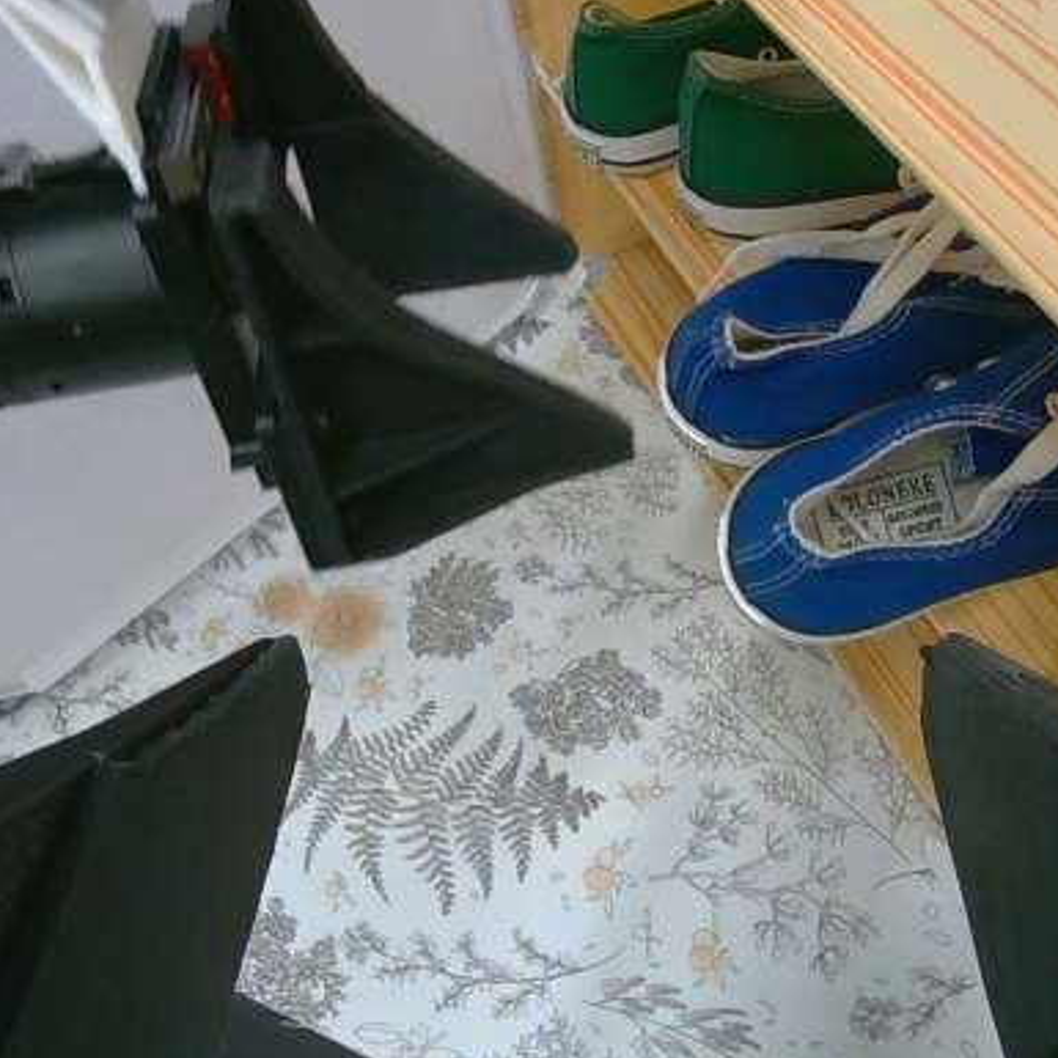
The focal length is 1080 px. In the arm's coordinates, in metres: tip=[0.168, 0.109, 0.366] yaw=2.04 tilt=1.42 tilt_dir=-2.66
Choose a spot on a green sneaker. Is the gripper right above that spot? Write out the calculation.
Green sneaker: pixel (625, 64)
Where the gripper would land: (712, 1010)
Gap right in the image ~ -0.012 m
Gap up in the image ~ 0.344 m
Image right, in the arm's axes = (cos(yaw), sin(yaw)) = (cos(2.04), sin(2.04)) = (-0.452, 0.892)
Image up, in the arm's axes = (-sin(yaw), cos(yaw)) = (-0.892, -0.452)
Move = gap right * image right + gap up * image up = -0.012 * (-0.452, 0.892) + 0.344 * (-0.892, -0.452) = (-0.301, -0.166) m
Target = tip + move = (0.168, 0.109) + (-0.301, -0.166) = (-0.133, -0.057) m
Distance to move = sqrt((-0.301)**2 + (-0.166)**2) = 0.344 m
Lined up (within 0.02 m)? 0.344 >= 0.02, so no
